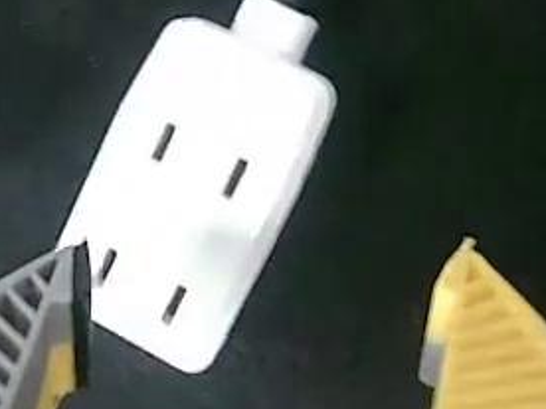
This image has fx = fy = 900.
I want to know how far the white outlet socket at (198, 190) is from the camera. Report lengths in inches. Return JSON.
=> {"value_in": 5.0}
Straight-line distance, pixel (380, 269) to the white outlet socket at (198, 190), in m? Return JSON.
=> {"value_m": 0.042}
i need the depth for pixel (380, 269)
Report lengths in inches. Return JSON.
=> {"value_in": 6.1}
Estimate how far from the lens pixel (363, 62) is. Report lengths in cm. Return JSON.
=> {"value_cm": 15.2}
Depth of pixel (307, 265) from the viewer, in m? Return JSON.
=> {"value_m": 0.156}
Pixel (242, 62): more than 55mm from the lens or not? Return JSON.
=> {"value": true}
